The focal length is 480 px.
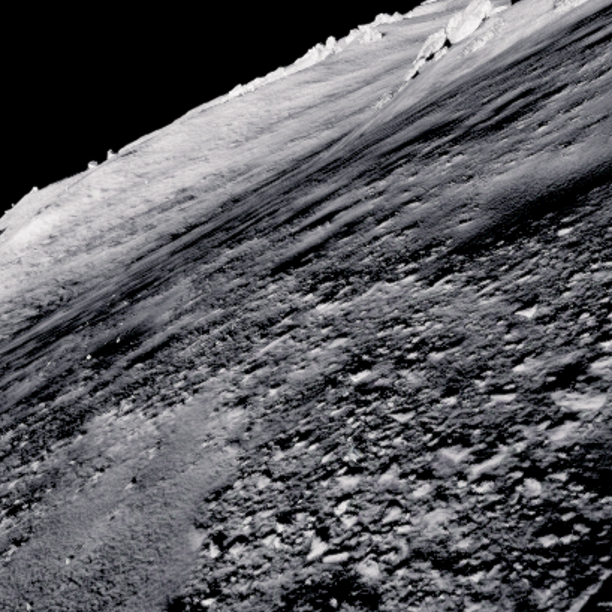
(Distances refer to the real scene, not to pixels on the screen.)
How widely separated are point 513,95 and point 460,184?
7.87 feet

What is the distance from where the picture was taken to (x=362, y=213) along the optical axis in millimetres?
4028

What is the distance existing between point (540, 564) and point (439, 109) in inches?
275

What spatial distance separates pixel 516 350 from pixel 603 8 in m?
7.88

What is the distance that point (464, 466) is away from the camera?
111 cm

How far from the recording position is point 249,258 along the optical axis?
5.29 meters

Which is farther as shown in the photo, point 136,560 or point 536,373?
point 136,560

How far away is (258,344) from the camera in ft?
8.75

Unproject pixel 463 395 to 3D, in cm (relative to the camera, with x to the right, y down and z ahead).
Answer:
(44, 24, 131)

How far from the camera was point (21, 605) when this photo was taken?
5.96 ft

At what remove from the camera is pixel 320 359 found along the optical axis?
6.70 feet

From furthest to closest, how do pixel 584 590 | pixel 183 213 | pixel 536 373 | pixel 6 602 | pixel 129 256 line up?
pixel 183 213, pixel 129 256, pixel 6 602, pixel 536 373, pixel 584 590

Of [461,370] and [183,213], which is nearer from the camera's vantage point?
[461,370]

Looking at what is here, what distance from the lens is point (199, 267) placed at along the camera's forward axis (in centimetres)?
676

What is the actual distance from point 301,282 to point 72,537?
1804 millimetres

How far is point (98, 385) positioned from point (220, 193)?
3779 cm

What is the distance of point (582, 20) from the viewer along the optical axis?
646cm

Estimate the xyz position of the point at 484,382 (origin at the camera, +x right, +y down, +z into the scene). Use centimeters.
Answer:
(49, 21, 130)

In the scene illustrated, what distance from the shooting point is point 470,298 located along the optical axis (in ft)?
5.66

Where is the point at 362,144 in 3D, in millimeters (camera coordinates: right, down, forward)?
(1117, -3157, 8952)

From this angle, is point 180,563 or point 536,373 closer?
point 536,373

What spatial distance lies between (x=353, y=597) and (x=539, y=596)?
0.38 metres

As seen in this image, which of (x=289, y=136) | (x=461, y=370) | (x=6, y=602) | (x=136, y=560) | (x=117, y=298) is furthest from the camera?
(x=289, y=136)
